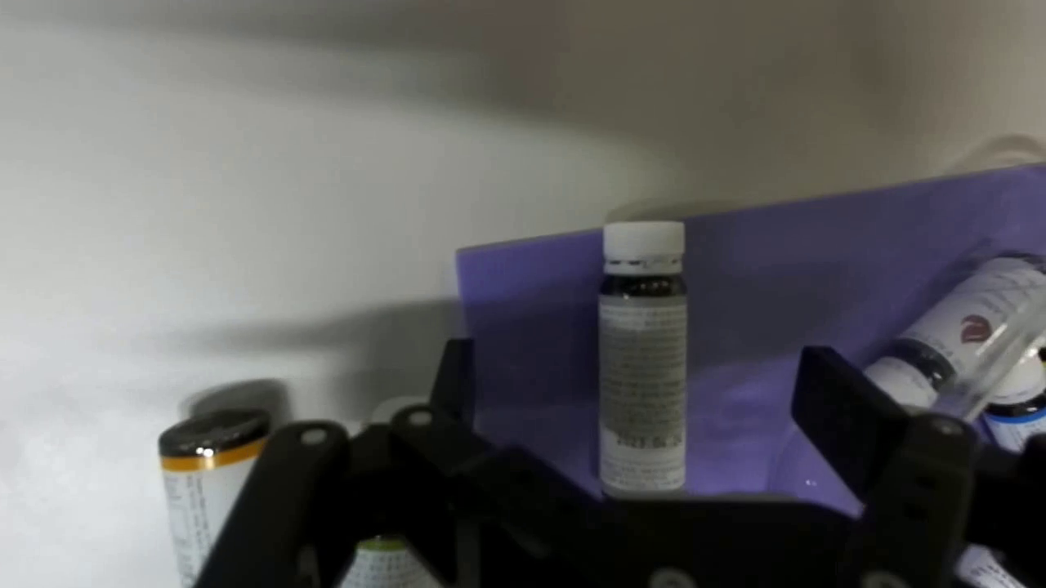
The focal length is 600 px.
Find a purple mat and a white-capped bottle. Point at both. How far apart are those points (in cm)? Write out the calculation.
Purple mat: at (753, 236), depth: about 19.5 cm
White-capped bottle: at (642, 351), depth: about 16.3 cm
Gap across the image: about 5.4 cm
Depth gap = 19.5 - 16.3 = 3.2 cm
Distance = sqrt(gap across the image^2 + depth gap^2) = sqrt(5.4^2 + 3.2^2) = 6.3 cm
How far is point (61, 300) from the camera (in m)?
0.136
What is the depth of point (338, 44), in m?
0.149
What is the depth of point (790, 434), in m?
0.207
